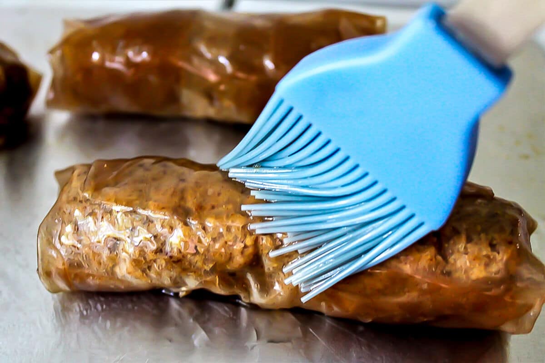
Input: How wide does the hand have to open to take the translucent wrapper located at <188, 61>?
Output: 3.7 cm
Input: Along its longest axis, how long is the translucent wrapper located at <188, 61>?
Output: 11.9 cm
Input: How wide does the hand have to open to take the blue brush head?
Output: 5.3 cm
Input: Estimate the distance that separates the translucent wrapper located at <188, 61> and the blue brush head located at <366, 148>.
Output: 10.7 cm
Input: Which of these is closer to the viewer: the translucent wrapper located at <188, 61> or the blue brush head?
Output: the blue brush head
